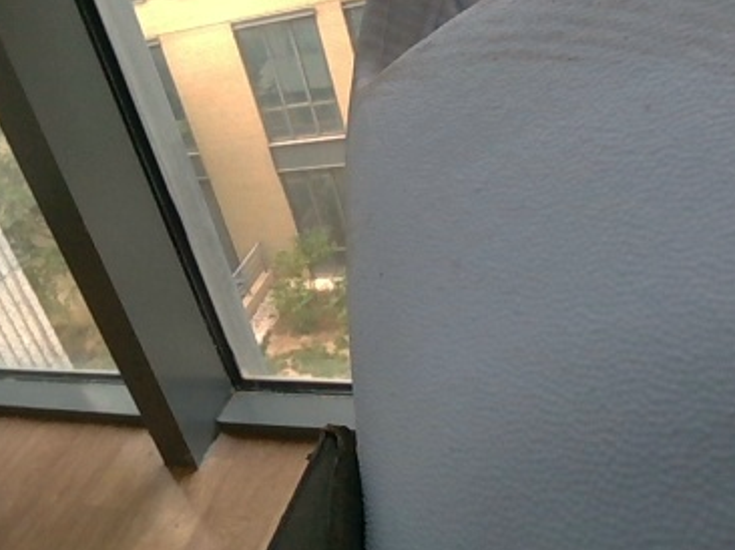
the spot at pixel (231, 400) depth value ... 1255 mm
depth of the spot at pixel (541, 418) ... 69 mm
farther object (the spot at pixel (53, 538) | the spot at pixel (597, 233)) ... the spot at pixel (53, 538)
